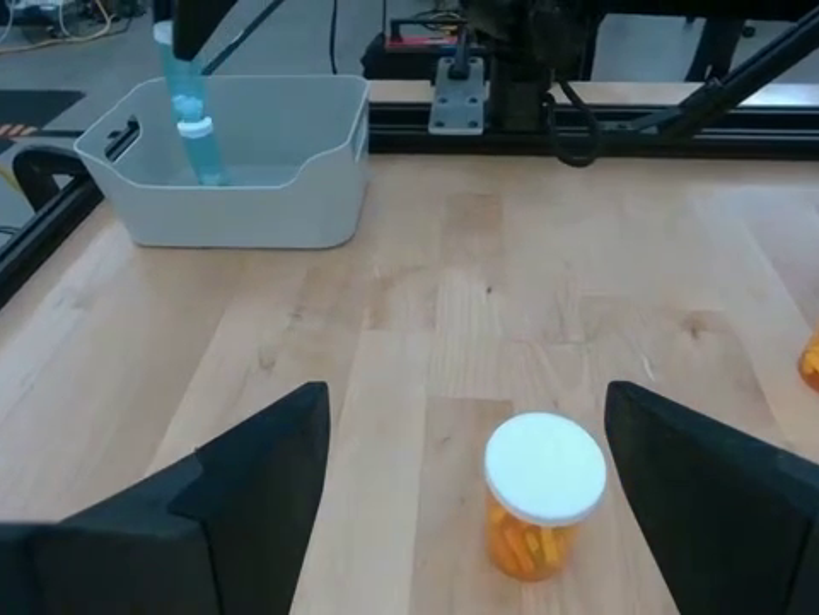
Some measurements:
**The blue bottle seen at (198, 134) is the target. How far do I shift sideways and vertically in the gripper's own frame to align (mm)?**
176 mm left and 41 mm up

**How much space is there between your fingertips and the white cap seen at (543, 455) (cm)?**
11.0 cm

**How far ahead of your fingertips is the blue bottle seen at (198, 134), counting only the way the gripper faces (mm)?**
330 mm

